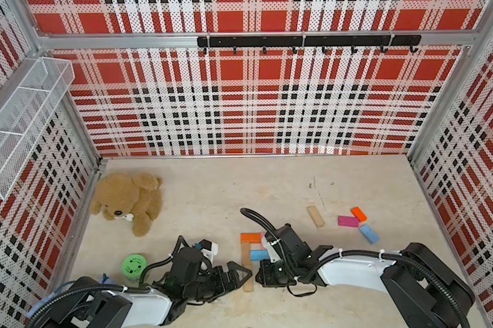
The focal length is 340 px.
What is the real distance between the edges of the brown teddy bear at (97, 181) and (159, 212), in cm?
22.3
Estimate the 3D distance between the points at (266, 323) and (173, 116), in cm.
72.0
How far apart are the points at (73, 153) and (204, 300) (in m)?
0.692
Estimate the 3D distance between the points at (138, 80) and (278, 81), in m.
0.429
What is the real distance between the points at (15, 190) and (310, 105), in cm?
88.8
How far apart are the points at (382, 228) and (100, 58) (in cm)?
98.2
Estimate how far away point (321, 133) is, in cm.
122.4
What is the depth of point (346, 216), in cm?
106.8
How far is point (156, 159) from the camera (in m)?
1.273
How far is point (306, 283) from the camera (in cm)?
68.8
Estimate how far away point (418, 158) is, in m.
1.226
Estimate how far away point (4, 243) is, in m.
0.805
